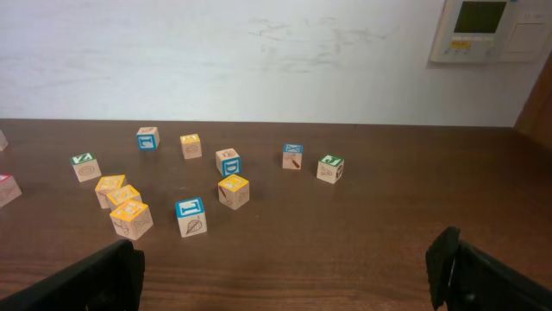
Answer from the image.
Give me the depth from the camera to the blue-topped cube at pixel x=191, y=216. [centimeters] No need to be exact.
about 32 centimeters
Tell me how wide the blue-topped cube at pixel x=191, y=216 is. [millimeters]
about 30 millimeters
